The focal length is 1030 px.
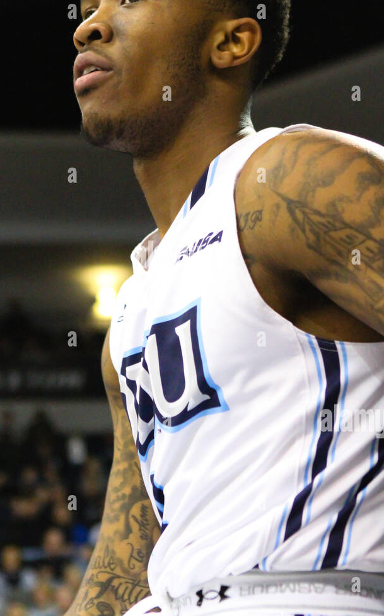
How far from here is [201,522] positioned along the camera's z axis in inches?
55.7

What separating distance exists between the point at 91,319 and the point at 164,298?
10.0 metres

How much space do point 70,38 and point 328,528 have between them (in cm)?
786

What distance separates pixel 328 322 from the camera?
4.55 ft

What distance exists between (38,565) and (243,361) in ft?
20.6

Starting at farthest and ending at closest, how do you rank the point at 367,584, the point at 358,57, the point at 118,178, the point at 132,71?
the point at 118,178 > the point at 358,57 > the point at 132,71 > the point at 367,584

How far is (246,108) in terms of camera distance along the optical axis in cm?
181

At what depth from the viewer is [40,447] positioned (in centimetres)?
949

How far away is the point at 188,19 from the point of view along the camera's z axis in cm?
174

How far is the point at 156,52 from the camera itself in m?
1.70

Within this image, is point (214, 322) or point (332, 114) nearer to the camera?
point (214, 322)

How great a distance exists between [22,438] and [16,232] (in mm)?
2302

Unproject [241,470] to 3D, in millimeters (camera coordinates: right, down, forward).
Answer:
(66, 217, 1392)

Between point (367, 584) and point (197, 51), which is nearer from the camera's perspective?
point (367, 584)

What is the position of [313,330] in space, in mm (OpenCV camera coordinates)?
(161, 30, 1385)

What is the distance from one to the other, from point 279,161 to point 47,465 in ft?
26.4

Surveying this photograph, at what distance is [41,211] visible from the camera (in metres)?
10.7

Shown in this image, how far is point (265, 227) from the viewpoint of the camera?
1369 millimetres

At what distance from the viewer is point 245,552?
53.7 inches

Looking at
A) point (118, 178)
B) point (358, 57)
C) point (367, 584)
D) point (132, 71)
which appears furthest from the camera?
point (118, 178)

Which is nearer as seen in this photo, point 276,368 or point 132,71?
point 276,368

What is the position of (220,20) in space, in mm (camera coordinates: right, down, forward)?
(49, -500, 1788)

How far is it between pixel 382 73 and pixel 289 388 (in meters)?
7.38
